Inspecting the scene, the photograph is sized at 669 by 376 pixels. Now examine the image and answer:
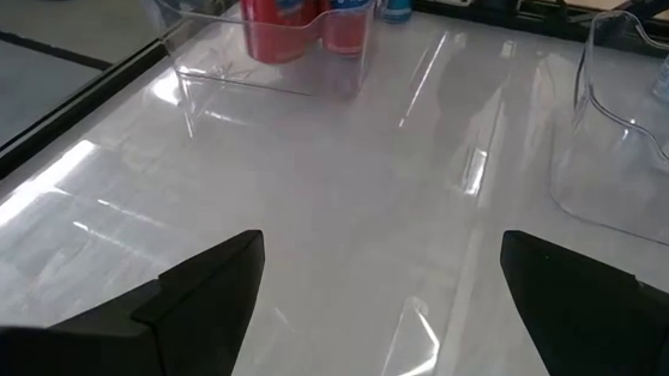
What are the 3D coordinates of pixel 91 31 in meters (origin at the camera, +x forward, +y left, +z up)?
(2.361, 1.451, 0.938)

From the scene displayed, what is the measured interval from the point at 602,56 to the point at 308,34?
1.255 ft

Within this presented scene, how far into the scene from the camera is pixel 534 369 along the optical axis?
0.246 m

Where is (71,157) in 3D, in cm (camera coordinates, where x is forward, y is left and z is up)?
(38.3, 25.3, 3.0)

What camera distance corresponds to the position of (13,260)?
0.312m

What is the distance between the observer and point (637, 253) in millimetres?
296

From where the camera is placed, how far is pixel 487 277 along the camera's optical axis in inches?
11.35

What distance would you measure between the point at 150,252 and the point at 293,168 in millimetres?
138

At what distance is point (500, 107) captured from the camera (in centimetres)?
41.8

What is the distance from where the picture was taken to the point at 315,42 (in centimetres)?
40.2

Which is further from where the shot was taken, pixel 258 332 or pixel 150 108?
pixel 150 108

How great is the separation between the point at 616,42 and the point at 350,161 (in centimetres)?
41.3

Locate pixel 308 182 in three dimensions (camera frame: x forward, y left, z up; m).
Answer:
(0.354, 0.023, 0.005)

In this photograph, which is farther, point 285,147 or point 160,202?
point 285,147

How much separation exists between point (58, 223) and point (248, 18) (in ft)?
0.834

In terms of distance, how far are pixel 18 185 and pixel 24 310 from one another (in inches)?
5.33

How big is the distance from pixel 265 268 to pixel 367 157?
5.67 inches

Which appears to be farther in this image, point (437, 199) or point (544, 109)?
point (544, 109)

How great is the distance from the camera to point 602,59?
0.476 meters

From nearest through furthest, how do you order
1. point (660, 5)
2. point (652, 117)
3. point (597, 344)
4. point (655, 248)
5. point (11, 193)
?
point (597, 344) < point (655, 248) < point (11, 193) < point (652, 117) < point (660, 5)

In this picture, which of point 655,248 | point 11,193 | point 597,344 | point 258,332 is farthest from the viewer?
point 11,193

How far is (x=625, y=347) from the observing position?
0.063 meters

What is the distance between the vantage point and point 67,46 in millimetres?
2254
